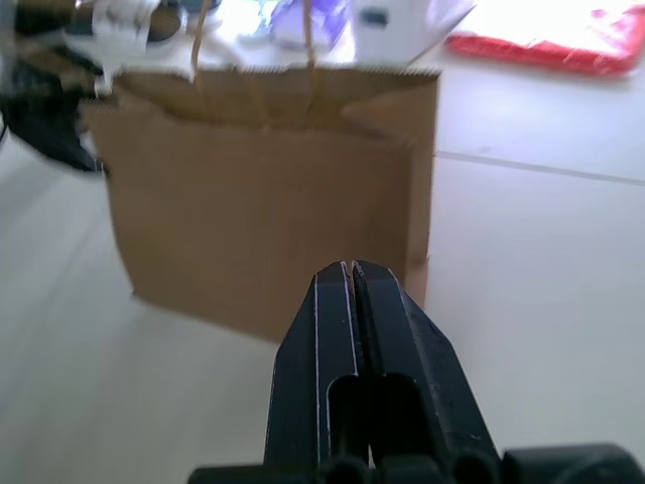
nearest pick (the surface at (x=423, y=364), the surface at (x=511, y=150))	the surface at (x=423, y=364)
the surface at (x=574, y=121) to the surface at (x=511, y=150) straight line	8.8 cm
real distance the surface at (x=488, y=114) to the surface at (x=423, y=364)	40.9 cm
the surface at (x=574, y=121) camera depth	38.4 cm
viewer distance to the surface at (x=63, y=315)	28.9 cm
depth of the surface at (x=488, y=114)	40.7 cm
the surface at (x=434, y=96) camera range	14.3 cm
